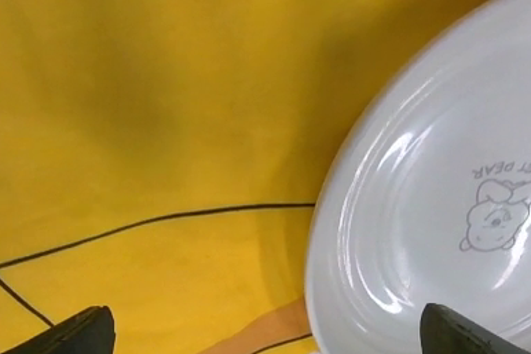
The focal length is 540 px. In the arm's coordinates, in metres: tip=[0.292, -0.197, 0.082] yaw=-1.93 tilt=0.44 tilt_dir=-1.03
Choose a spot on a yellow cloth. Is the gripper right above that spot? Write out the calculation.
Yellow cloth: pixel (39, 83)
Where the gripper would land: (219, 218)
Gap right in the image ~ -0.053 m
Gap up in the image ~ 0.055 m
Image right, in the arm's axes = (cos(yaw), sin(yaw)) = (cos(-1.93), sin(-1.93)) = (-0.352, -0.936)
Image up, in the arm's axes = (-sin(yaw), cos(yaw)) = (0.936, -0.352)
Move = gap right * image right + gap up * image up = -0.053 * (-0.352, -0.936) + 0.055 * (0.936, -0.352) = (0.070, 0.030) m
New position = tip + move = (0.292, -0.197) + (0.070, 0.030) = (0.362, -0.167) m
Length of the move = sqrt(0.070**2 + 0.030**2) = 0.076 m
Lined up (within 0.02 m)? 0.076 >= 0.02, so no
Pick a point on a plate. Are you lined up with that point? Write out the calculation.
Plate: pixel (512, 185)
Where the gripper would land: (219, 218)
Gap right in the image ~ 0.127 m
Gap up in the image ~ -0.002 m
Image right, in the arm's axes = (cos(yaw), sin(yaw)) = (cos(-1.93), sin(-1.93)) = (-0.352, -0.936)
Image up, in the arm's axes = (-sin(yaw), cos(yaw)) = (0.936, -0.352)
Move = gap right * image right + gap up * image up = 0.127 * (-0.352, -0.936) + (-0.002) * (0.936, -0.352) = (-0.047, -0.118) m
New position = tip + move = (0.292, -0.197) + (-0.047, -0.118) = (0.245, -0.315) m
Length of the move = sqrt((-0.047)**2 + (-0.118)**2) = 0.127 m
Lined up (within 0.02 m)? 0.127 >= 0.02, so no
